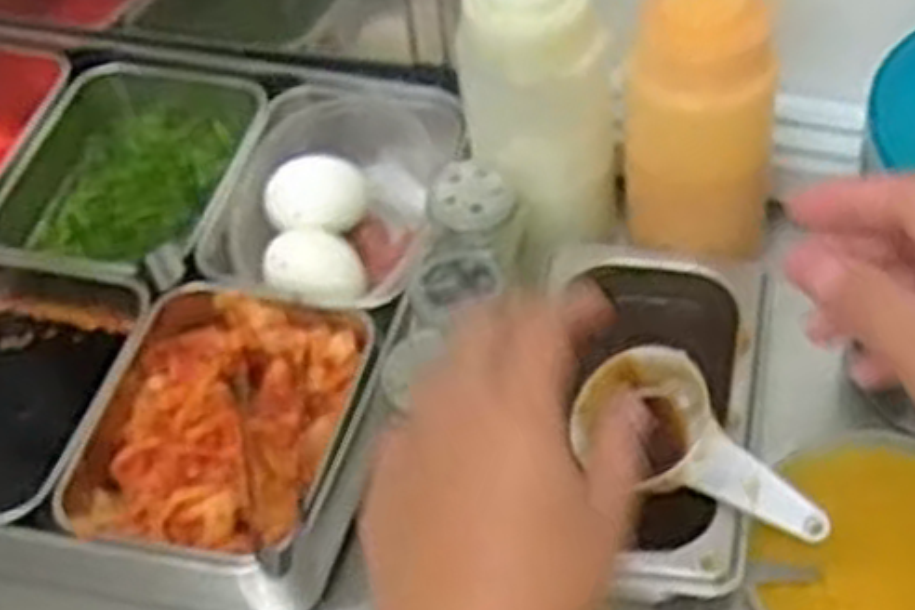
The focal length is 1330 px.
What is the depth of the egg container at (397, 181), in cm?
67.5
